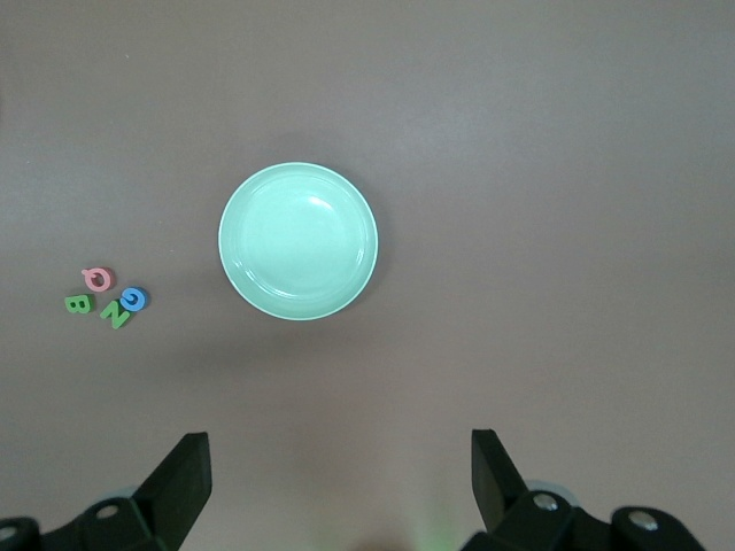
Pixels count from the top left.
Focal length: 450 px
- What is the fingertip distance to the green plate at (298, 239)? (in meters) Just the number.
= 0.434
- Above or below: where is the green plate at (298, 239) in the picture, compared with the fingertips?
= above
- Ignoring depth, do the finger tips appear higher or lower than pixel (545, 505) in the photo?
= higher
